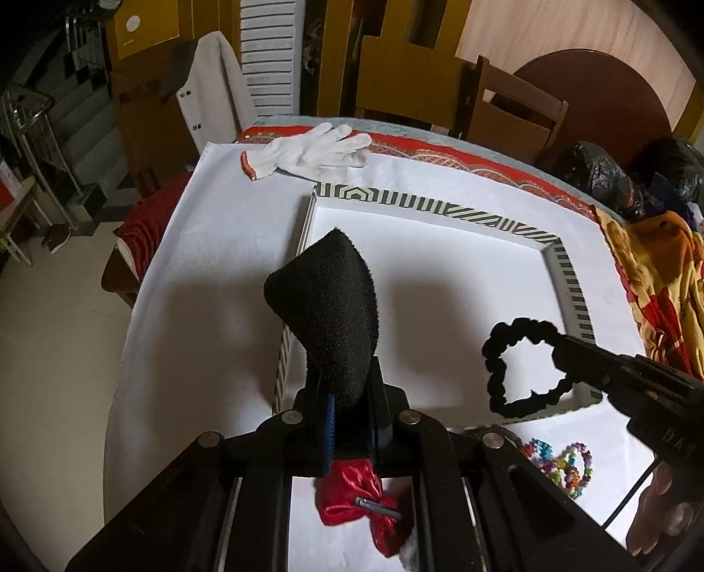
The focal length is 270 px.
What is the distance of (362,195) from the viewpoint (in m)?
0.27

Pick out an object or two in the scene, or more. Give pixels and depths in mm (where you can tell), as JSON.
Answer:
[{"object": "dark round tabletop", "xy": [603, 83]}, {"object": "white louvred shutter", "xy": [268, 53]}, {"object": "white cloth", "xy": [211, 246], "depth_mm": 257}, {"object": "red patterned cloth", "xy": [462, 154], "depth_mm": 414}, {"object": "metal railing", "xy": [39, 115]}, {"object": "pale pink wall", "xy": [572, 26]}]

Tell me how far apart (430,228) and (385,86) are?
68.8 centimetres

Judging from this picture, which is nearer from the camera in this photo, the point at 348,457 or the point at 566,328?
the point at 348,457

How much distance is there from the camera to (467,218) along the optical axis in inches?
11.31

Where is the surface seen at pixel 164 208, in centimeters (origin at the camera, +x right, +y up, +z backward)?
(-61.2, 28.2, -68.9)

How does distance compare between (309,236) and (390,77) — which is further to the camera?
(390,77)

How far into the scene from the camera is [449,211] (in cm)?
28.1

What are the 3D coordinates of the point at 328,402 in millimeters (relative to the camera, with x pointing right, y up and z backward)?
(-9, -38, -90)

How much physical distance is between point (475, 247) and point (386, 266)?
0.12 m

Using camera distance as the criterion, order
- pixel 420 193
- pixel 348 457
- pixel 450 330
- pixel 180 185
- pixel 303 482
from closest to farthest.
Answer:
pixel 348 457 → pixel 303 482 → pixel 450 330 → pixel 420 193 → pixel 180 185

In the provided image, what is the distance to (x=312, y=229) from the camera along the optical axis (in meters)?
0.27

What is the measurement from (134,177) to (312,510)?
1063mm

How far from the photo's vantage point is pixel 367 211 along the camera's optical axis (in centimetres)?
29.2

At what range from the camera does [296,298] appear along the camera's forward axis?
0.10 meters

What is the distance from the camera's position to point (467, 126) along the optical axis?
67.8 centimetres

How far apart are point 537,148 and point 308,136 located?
0.86 m

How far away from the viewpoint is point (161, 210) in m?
0.69
